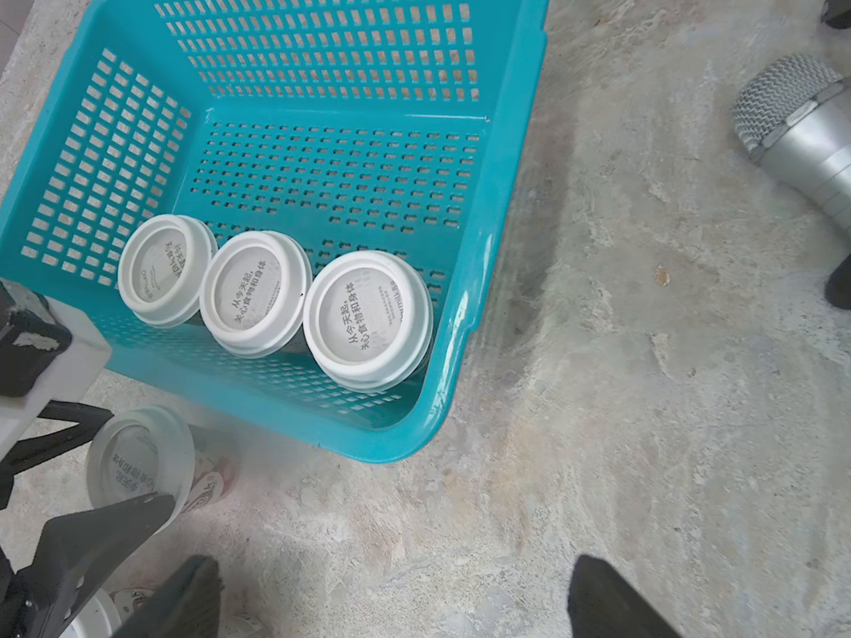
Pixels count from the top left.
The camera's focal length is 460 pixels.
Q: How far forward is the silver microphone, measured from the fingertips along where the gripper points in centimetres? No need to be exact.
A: 18 centimeters
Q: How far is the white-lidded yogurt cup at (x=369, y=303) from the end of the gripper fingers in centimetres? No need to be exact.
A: 17 centimeters
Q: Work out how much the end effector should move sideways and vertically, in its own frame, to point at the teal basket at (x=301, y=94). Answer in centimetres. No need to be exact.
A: left: 8 centimeters, up: 7 centimeters
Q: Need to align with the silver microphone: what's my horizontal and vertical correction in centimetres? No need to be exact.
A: right: 20 centimeters, up: 6 centimeters
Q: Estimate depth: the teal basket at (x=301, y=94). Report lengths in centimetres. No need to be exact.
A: 38 centimeters
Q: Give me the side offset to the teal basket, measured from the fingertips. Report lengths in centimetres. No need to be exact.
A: left: 8 centimeters
